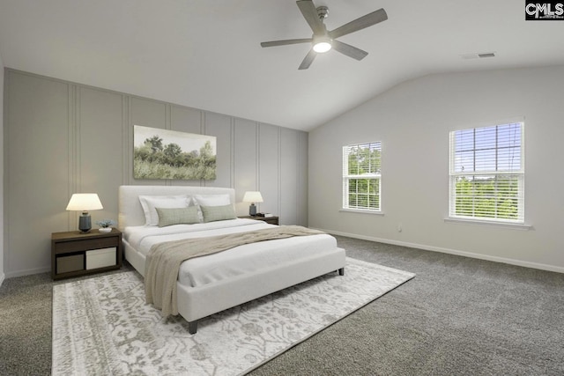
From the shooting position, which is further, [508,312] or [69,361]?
[508,312]

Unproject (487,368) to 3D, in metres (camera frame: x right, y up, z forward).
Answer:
(1.37, -1.20, 1.76)

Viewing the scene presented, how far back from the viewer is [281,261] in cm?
279

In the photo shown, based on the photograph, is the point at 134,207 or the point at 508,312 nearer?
the point at 508,312

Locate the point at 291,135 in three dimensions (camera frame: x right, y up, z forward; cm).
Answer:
(23, 132, 663)

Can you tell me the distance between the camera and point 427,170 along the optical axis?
4.90 metres

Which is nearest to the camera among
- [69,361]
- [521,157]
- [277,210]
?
[69,361]

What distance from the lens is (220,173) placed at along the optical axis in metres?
5.33

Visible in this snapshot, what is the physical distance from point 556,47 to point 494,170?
68.4 inches

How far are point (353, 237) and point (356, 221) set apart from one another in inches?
14.4

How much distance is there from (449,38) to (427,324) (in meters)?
3.52

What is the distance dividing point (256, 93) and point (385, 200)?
3.35m

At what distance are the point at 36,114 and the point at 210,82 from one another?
2350mm

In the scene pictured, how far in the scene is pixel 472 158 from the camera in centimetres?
445

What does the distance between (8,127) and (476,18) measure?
5764mm

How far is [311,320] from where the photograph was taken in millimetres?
2326

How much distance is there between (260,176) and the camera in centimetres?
601

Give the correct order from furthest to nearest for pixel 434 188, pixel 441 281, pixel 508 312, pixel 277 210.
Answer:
pixel 277 210
pixel 434 188
pixel 441 281
pixel 508 312

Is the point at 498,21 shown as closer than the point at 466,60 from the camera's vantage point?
Yes

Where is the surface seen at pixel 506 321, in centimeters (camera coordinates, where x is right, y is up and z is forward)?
(200, -119, 236)

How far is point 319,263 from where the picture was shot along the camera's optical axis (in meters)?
3.15

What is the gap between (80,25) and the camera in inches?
115

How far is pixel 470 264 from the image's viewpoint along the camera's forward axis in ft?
13.2
